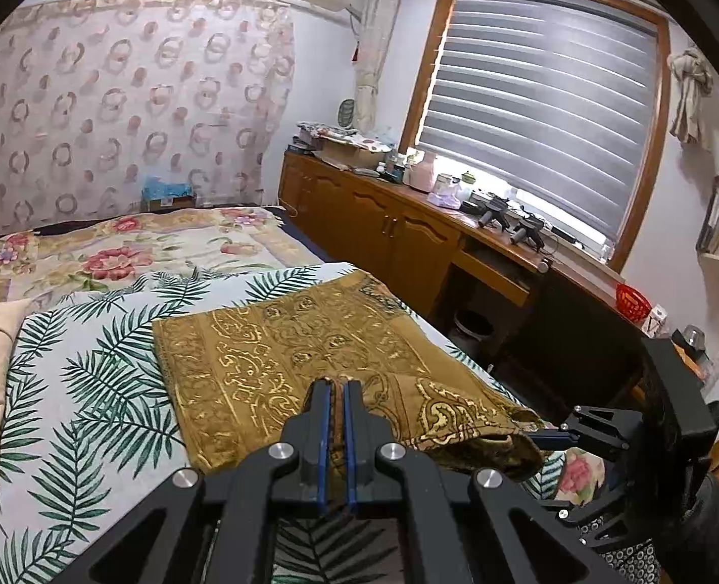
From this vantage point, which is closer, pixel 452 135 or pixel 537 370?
pixel 537 370

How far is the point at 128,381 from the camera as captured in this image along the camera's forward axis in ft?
0.735

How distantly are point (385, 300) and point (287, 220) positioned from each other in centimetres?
122.2

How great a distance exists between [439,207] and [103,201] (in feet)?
6.382

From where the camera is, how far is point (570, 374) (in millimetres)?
732

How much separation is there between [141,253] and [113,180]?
39.92 inches

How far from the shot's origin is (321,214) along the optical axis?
1.952 metres

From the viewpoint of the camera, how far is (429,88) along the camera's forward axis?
1.675 m

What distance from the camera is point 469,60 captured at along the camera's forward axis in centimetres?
143.5

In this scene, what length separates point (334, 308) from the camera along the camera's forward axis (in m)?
0.389

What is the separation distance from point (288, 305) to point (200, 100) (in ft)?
6.154

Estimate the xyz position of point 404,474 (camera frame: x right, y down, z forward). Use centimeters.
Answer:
(1.2, 4.5, 6.7)

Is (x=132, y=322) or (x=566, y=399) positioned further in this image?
(x=566, y=399)

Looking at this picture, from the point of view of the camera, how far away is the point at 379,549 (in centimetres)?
17.2

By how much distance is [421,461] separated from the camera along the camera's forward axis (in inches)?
2.82

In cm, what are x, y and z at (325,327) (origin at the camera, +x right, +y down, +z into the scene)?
(-4.0, 4.1, 35.7)

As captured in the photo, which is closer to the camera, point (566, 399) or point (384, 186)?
point (566, 399)

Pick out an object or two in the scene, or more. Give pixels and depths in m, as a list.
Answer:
- mustard-gold patterned cloth (291, 348): 0.319 m
- floral blanket (130, 252): 0.879 m
- palm-leaf bedsheet (79, 379): 0.199 m
- wooden cabinet (392, 232): 1.558 m
